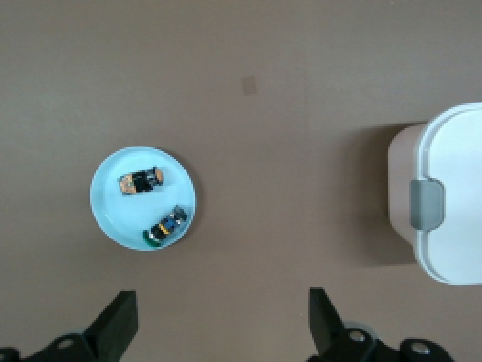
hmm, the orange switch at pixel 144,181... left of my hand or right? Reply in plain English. That's left.
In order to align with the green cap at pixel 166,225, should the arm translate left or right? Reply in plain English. Left, I think.
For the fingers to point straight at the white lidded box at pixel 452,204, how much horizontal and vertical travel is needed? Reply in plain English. Just 10.7 inches right and 0.7 inches up.
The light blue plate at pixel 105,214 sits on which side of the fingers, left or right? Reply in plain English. I'm going with left.
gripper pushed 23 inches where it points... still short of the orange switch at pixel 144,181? no
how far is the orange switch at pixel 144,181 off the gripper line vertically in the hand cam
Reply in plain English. Move 1.5 inches up.
